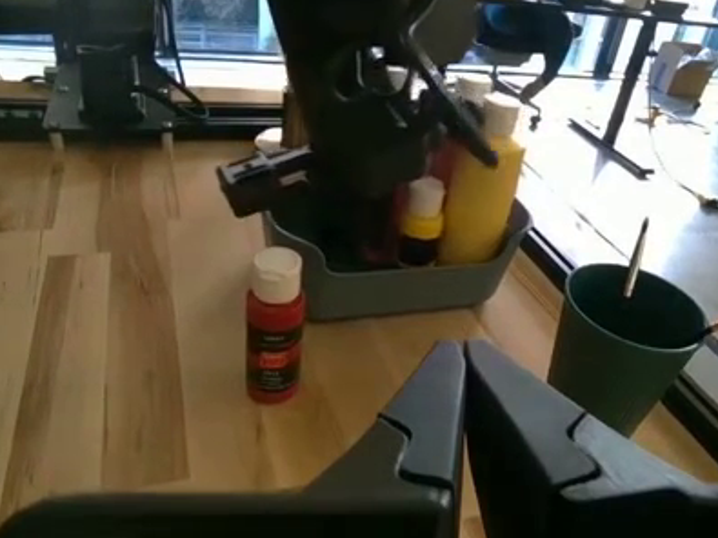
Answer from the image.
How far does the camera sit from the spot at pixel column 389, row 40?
The depth is 29.7 cm.

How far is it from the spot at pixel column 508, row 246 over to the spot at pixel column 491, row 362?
Straight line: 36.7 cm.

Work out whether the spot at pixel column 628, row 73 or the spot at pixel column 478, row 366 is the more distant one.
The spot at pixel column 628, row 73 is the farther one.

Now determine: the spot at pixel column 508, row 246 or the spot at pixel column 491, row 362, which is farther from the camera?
The spot at pixel column 508, row 246, I'd say.

